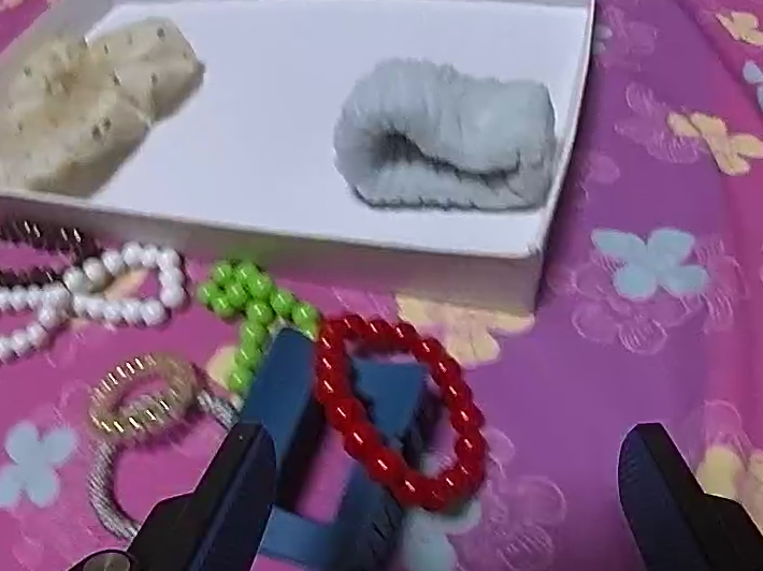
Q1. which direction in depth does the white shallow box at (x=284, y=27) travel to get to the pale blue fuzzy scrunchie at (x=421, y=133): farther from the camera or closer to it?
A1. closer

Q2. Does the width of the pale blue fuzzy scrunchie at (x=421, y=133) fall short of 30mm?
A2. no

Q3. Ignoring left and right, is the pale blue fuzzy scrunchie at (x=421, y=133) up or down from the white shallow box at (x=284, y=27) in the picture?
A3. down

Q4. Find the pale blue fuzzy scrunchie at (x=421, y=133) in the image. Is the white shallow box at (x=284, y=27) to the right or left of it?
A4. left

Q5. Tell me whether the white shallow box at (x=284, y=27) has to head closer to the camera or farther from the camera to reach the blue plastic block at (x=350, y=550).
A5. closer

